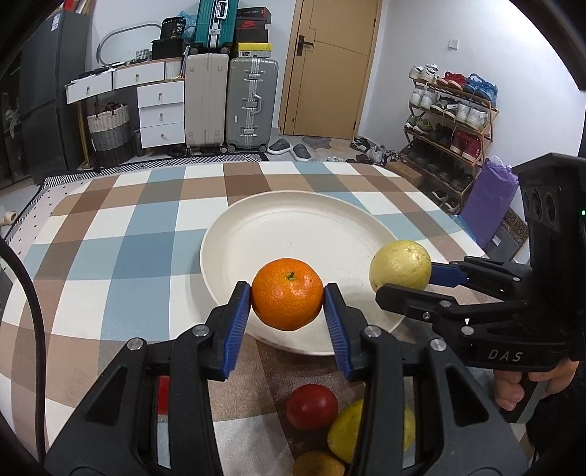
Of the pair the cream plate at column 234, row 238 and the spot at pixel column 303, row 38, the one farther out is the spot at pixel column 303, row 38.
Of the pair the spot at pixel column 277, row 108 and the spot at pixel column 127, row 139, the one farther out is the spot at pixel column 277, row 108.
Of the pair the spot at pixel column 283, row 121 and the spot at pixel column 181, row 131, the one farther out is the spot at pixel column 283, row 121.
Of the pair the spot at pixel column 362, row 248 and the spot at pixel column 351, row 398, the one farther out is the spot at pixel column 362, row 248.
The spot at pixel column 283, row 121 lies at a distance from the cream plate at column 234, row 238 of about 2.29m.
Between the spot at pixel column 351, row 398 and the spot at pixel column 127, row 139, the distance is 2.13m.
